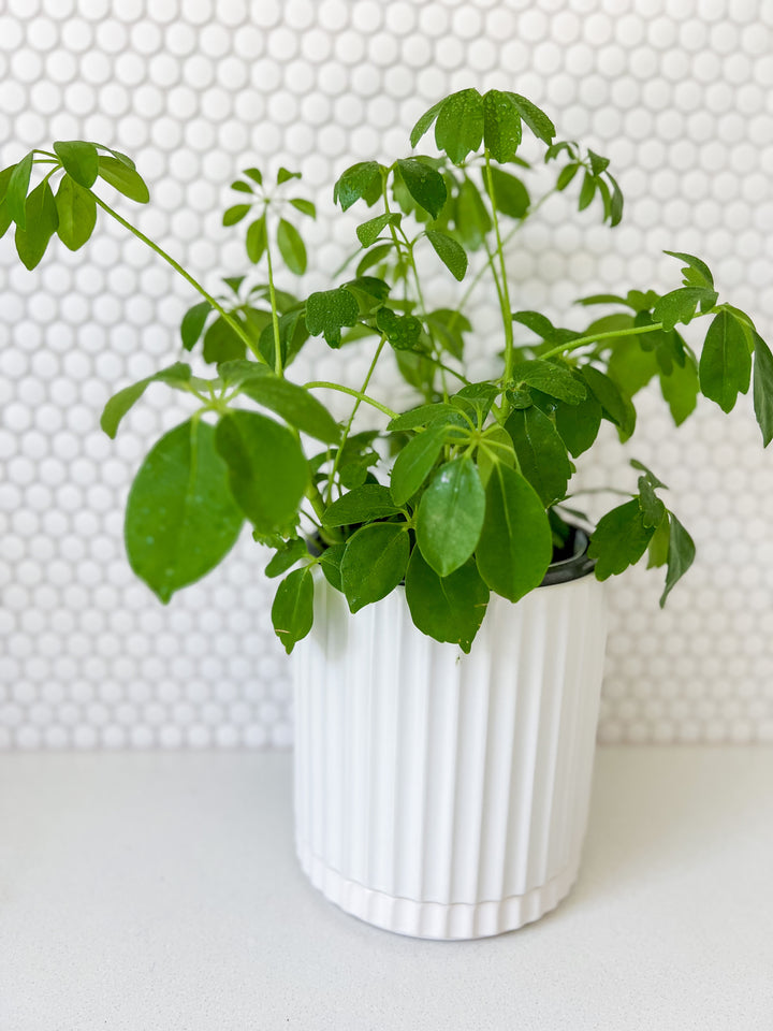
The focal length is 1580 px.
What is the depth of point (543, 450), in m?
0.744
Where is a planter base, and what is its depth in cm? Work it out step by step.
Location: (436, 912)
Opposite edges: (309, 880), (554, 908)
Size in pixels = √((554 - 309)² + (908 - 880)²) = 247 px
Real size ≈ 13.2 cm
Depth = focal length × real size / size in pixels = 1580 × 13.2 / 247 = 84.4 cm
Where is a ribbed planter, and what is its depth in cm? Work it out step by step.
Location: (448, 760)
Opposite edges: (380, 925), (544, 586)
Size in pixels = √((544 - 380)² + (925 - 586)²) = 377 px
Real size ≈ 19.6 cm
Depth = focal length × real size / size in pixels = 1580 × 19.6 / 377 = 82.1 cm
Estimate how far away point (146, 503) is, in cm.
61.2
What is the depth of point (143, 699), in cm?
105.3
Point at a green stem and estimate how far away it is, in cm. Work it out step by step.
Location: (273, 304)
Opposite edges: (266, 205), (279, 375)
Size in pixels = √((279 - 266)² + (375 - 205)²) = 170 px
Real size ≈ 8.0 cm
Depth = focal length × real size / size in pixels = 1580 × 8.0 / 170 = 74.4 cm
